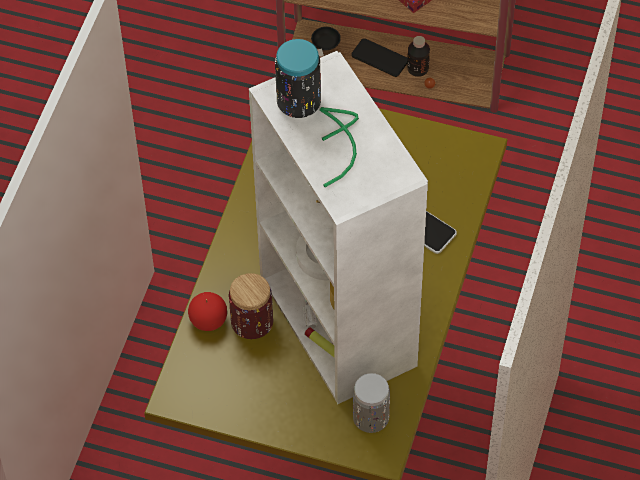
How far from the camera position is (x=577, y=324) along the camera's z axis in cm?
536.4

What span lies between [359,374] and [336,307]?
28.5 cm

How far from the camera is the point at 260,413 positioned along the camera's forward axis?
164.77 inches

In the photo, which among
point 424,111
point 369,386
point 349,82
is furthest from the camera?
point 424,111

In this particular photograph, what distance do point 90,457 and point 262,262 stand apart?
110.0cm

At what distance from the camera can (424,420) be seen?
522.3 cm

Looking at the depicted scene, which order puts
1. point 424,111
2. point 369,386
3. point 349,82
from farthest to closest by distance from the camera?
point 424,111, point 369,386, point 349,82

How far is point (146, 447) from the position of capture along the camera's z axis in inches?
204.38

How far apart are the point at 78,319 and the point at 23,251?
548 millimetres

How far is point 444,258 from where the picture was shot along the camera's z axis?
4.372 meters

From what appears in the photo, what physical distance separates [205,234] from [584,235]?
96.0 centimetres

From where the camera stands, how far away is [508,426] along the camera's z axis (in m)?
3.919

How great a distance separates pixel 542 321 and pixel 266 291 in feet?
1.744

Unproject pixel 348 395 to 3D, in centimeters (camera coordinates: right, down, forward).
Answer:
(5.5, 29.9, 418.8)

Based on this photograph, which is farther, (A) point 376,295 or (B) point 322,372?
(B) point 322,372

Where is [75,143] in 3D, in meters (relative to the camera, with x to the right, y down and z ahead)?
(-0.508, -0.201, 4.523)

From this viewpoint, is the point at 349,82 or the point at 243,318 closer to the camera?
the point at 349,82

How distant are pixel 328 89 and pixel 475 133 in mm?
784

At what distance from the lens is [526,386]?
4.150 m

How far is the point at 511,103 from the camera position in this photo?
573.2 centimetres

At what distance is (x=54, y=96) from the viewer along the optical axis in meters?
4.341

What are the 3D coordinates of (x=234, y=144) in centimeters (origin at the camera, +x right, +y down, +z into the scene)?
(-22.3, -24.9, 566.9)

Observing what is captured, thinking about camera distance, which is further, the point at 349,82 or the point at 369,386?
the point at 369,386
